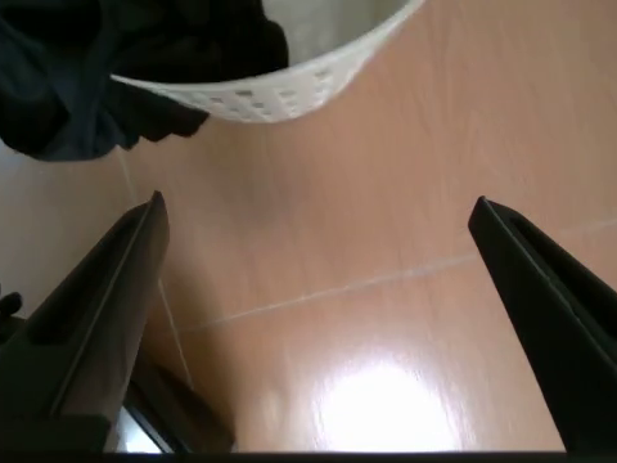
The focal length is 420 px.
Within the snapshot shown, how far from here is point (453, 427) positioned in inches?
23.22

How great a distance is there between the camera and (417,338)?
59.5 centimetres

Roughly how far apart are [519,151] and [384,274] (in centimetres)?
25.0

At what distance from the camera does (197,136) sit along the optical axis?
623 mm

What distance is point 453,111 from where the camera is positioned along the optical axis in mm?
584

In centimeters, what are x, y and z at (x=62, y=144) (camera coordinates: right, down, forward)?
(-20.6, -7.2, 33.6)

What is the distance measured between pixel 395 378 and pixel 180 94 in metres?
0.480

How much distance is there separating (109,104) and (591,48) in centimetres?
60.5

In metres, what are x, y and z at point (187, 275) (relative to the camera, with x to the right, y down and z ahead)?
(-0.188, 0.069, 0.633)

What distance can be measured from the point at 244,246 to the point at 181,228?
10.4 cm

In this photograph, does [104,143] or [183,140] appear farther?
[183,140]

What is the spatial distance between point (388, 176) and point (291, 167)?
0.141 m

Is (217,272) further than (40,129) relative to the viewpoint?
Yes

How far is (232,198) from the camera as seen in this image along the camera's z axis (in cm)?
62.1

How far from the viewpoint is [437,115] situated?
58.6cm

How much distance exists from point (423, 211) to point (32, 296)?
2.072 feet

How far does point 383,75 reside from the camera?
59.0 centimetres

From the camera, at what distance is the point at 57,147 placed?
340 mm

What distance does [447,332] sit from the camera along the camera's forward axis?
1.941ft

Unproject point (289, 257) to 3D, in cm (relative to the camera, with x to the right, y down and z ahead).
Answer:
(-2.8, 4.0, 61.3)

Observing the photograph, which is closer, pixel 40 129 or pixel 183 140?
pixel 40 129
